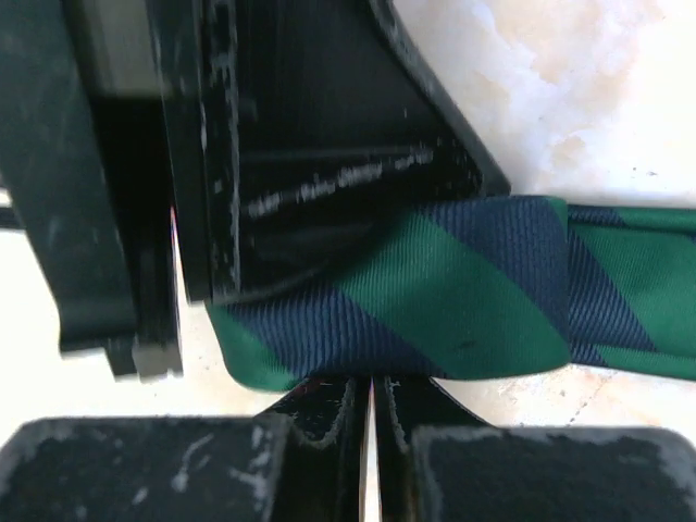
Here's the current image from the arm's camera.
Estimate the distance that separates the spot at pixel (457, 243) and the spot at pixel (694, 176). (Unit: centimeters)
Looks like 8.2 cm.
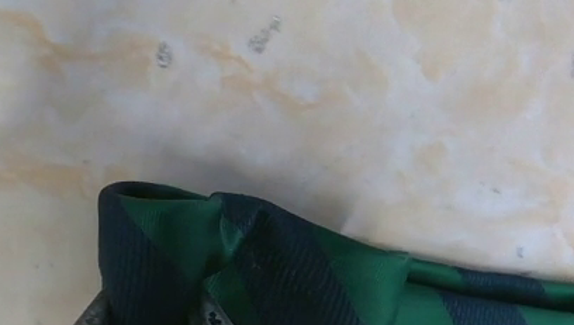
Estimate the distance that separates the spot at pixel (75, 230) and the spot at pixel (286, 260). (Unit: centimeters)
Looks like 5.4 cm.
